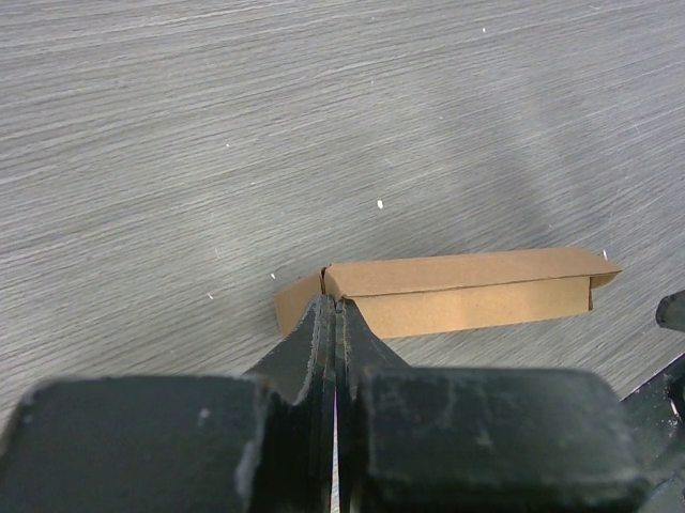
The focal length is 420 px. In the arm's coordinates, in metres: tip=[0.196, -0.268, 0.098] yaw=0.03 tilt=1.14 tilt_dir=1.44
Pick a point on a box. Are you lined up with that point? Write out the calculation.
Box: at (434, 294)
Spot straight below the gripper: (289, 325)
Error right in the image ~ 0.038 m
Error up in the image ~ 0.007 m
Image right, in the arm's axes = (cos(yaw), sin(yaw)) = (cos(0.03), sin(0.03)) = (1.000, 0.030)
Image up, in the arm's axes = (-sin(yaw), cos(yaw)) = (-0.030, 1.000)
Move = error right * image right + error up * image up = 0.038 * (1.000, 0.030) + 0.007 * (-0.030, 1.000) = (0.038, 0.008) m
Goal = tip + move = (0.196, -0.268) + (0.038, 0.008) = (0.234, -0.260) m
Length of the move = sqrt(0.038**2 + 0.008**2) = 0.039 m
Lined up (within 0.02 m)? 0.039 >= 0.02, so no
